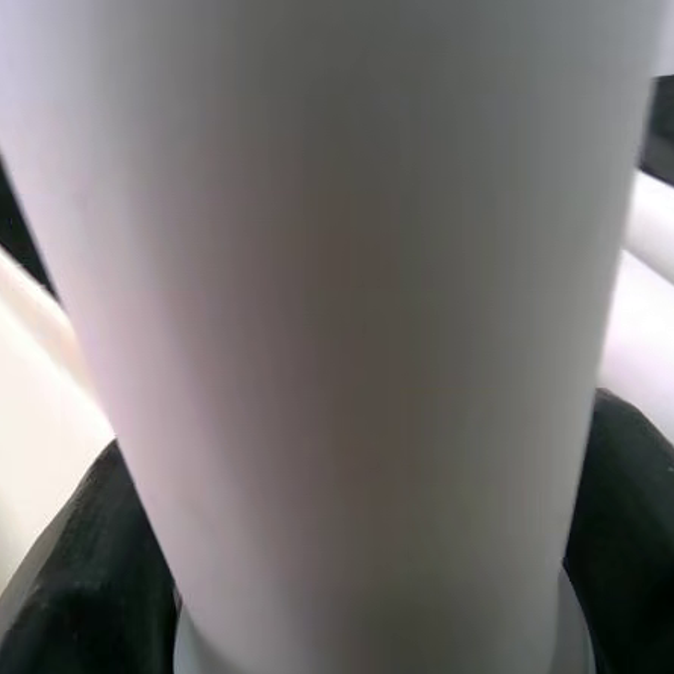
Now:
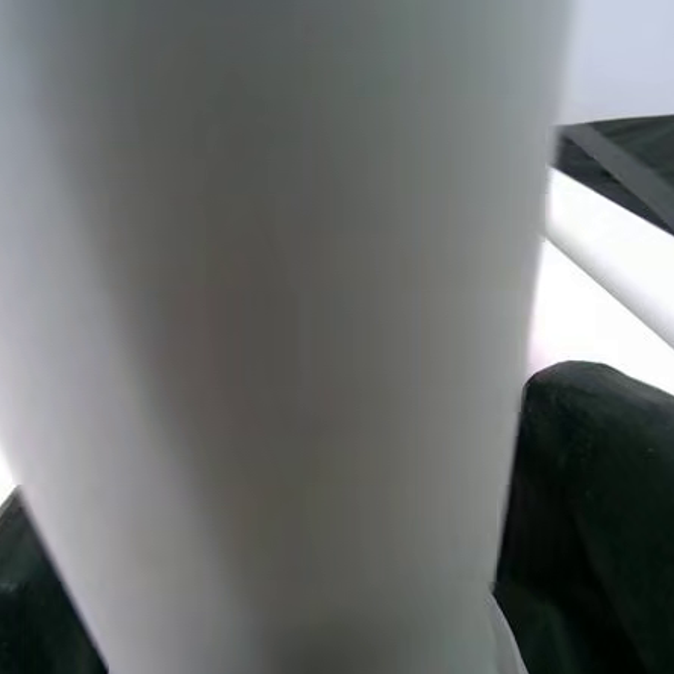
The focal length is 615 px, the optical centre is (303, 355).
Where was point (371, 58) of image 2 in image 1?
out of view
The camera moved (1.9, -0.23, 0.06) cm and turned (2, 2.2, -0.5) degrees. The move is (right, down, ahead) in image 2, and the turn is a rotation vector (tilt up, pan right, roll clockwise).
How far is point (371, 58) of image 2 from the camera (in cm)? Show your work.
In image 1: out of view, so can't triangulate
Depth ~ 4.4 cm
